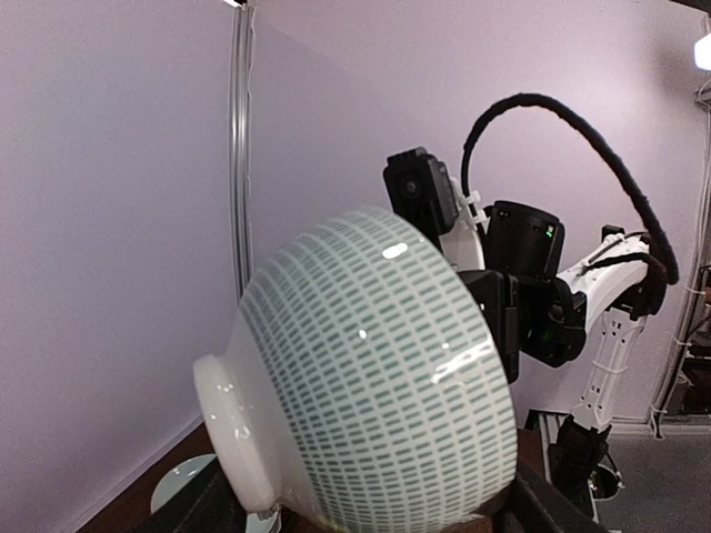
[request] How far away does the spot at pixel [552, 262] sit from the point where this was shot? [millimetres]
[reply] 279 millimetres
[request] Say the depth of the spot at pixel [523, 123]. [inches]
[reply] 24.6 inches
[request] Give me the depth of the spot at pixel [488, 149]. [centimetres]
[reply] 65.8 centimetres
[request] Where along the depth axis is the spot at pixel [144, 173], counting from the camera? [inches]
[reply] 22.6 inches
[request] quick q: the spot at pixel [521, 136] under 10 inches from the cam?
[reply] No
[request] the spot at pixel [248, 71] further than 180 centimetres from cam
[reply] No
